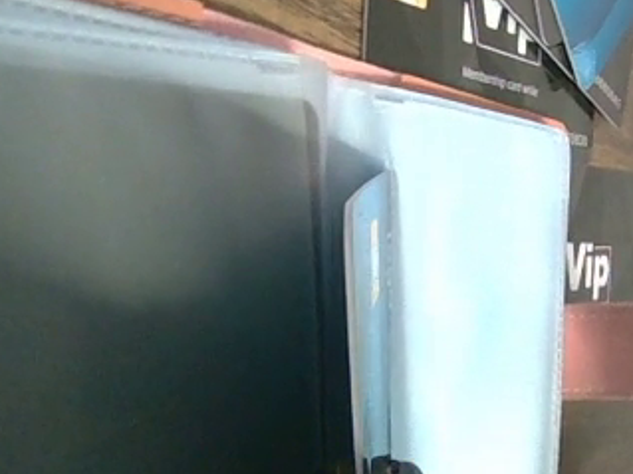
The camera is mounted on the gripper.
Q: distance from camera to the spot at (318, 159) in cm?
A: ~11.3 centimetres
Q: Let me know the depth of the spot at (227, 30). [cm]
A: ~10.4 centimetres
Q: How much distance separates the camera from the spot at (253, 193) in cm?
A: ~10.5 centimetres
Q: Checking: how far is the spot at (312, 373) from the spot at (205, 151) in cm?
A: ~3.6 centimetres
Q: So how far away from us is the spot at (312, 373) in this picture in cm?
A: ~11.3 centimetres
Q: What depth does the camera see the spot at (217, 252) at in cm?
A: ~10.1 centimetres
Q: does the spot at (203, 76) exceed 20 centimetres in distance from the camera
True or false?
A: false
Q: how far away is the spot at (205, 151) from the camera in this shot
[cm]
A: ~9.9 centimetres
